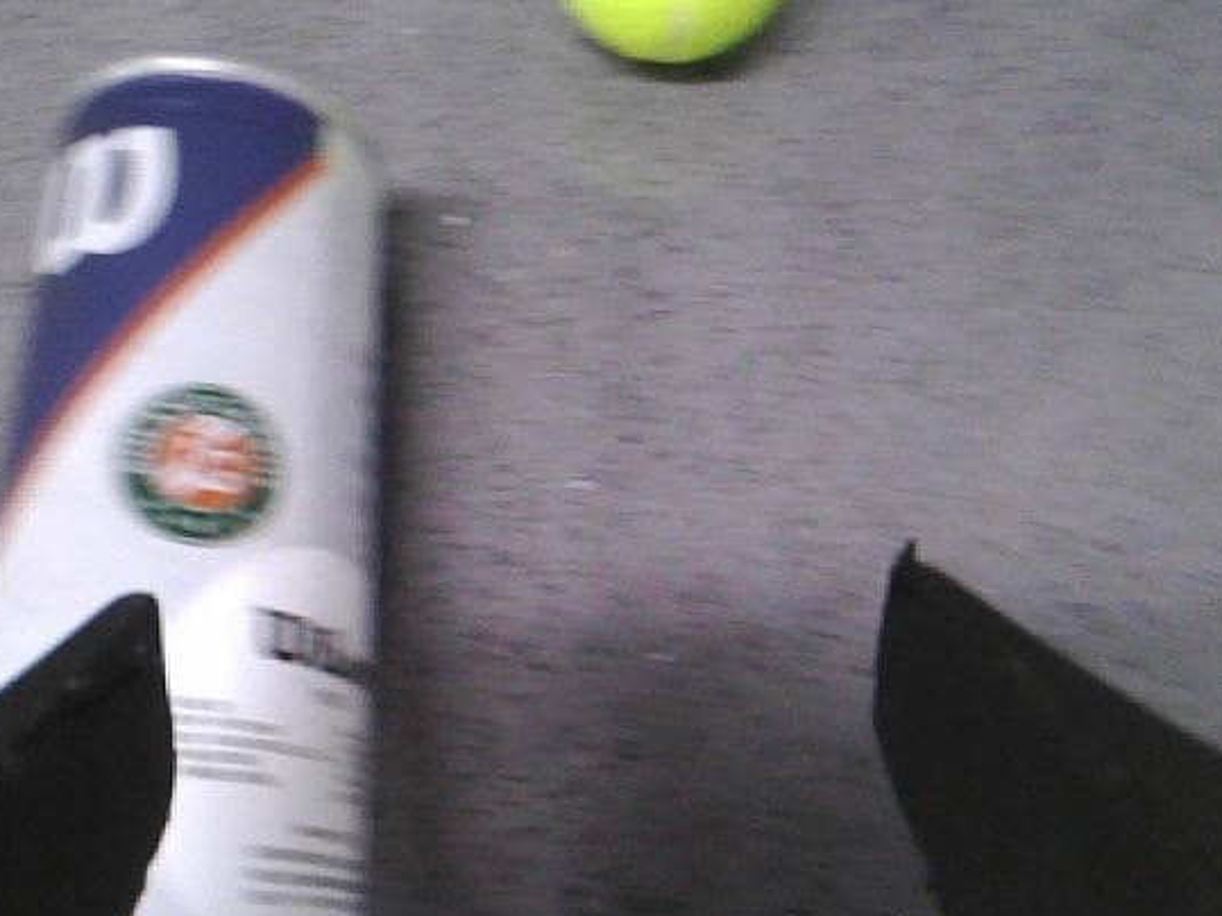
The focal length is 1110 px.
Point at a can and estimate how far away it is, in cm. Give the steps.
Pixel: (189, 450)
Opposite edges: (1, 487), (372, 495)
Apparent span = √((372 − 1)² + (495 − 487)²) = 371 px
Real span ≈ 6.9 cm
Depth = focal length × real span / apparent span = 1110 × 6.9 / 371 = 20.6 cm
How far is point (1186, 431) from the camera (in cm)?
27.6
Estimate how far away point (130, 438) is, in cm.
19.8
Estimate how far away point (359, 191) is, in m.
0.25
